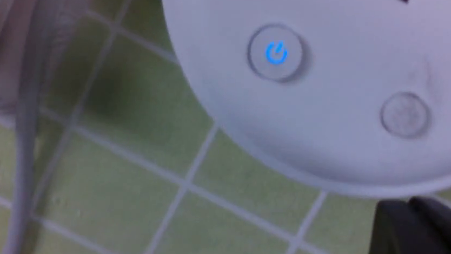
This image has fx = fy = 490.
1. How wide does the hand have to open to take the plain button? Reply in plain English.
Around 0.6 inches, I'd say.
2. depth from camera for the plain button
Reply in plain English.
5.9 inches from the camera.
